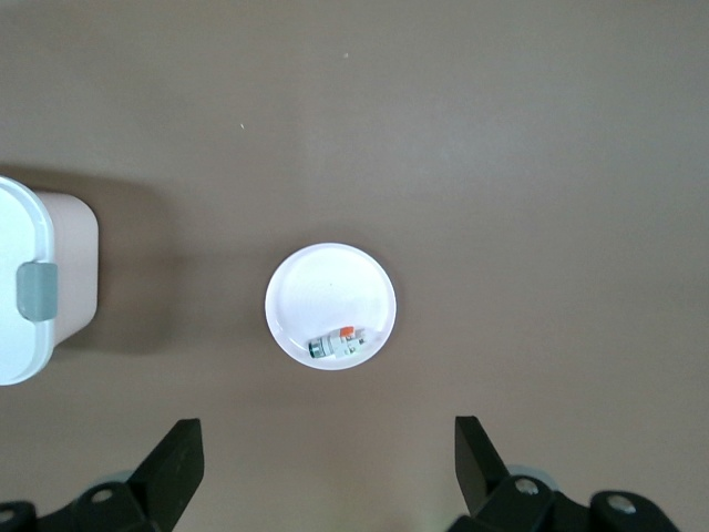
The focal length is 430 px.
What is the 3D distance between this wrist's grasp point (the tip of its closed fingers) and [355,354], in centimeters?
45.3

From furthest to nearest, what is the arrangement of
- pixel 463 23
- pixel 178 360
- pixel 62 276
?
pixel 178 360 → pixel 463 23 → pixel 62 276

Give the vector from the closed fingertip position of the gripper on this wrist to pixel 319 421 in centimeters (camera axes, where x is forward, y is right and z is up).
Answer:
(49.0, -4.6, -17.6)

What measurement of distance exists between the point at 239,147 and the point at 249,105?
5.8cm

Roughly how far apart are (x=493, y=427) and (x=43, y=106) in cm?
79.2

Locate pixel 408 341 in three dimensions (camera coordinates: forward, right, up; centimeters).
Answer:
(63.2, 7.6, -10.9)

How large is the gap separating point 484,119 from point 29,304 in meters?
0.593

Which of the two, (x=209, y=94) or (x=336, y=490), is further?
(x=336, y=490)

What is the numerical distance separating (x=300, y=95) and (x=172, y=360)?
0.427 metres

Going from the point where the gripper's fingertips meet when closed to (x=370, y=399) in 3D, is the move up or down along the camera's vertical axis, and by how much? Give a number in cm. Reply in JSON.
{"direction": "down", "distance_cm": 13.9}

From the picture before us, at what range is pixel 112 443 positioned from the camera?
0.664 metres

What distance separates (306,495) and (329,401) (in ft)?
0.546

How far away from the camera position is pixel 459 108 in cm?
57.6

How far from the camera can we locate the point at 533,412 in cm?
64.9

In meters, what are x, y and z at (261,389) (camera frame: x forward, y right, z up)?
(0.646, -0.143, -0.184)

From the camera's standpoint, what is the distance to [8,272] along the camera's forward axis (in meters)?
0.458

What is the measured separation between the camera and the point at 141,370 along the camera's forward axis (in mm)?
643

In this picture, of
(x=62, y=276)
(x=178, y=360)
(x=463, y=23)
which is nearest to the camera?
(x=62, y=276)

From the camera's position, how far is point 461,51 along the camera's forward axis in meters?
0.564

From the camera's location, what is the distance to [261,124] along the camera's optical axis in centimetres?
58.2

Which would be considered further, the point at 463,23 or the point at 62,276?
the point at 463,23

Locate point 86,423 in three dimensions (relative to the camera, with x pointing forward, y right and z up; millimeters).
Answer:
(659, -419, -242)

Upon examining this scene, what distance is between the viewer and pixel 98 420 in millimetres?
658

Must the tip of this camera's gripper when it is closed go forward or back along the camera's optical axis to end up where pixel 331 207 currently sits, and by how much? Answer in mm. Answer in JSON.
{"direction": "forward", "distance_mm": 436}

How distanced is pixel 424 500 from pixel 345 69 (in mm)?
655

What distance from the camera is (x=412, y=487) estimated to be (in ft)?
2.206

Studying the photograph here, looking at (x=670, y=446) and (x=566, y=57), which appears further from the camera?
(x=670, y=446)
